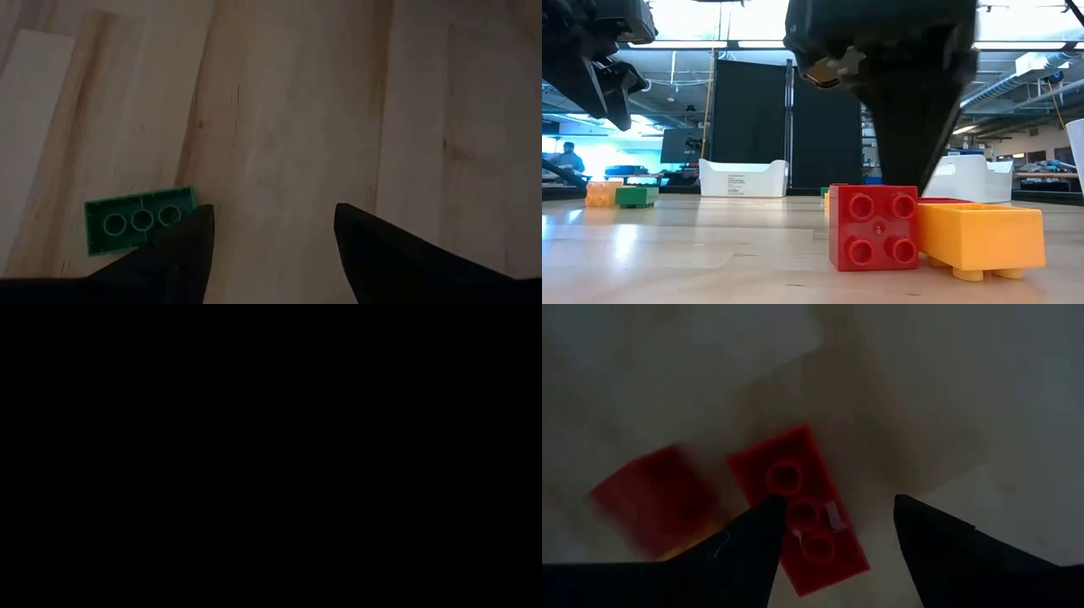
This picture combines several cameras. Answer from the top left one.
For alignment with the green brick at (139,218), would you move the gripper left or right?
I'd say left.
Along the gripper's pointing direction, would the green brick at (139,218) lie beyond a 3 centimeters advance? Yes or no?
yes
